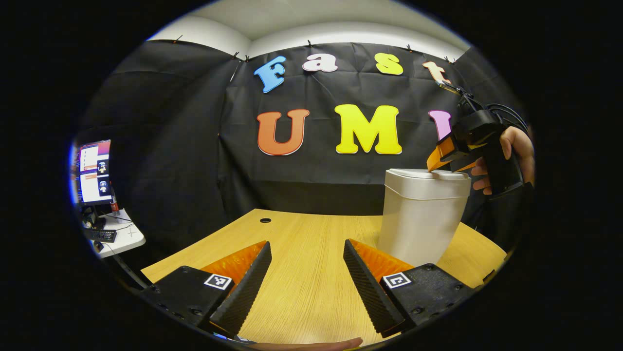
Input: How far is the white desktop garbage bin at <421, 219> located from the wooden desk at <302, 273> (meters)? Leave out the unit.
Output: 0.286
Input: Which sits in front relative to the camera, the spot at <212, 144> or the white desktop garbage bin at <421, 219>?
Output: white desktop garbage bin at <421, 219>
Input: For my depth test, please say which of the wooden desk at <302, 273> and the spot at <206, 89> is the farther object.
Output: spot at <206, 89>
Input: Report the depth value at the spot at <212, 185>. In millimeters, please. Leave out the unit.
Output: 740
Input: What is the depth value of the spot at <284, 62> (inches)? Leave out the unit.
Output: 26.7
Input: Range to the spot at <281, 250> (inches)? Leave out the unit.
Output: 15.5
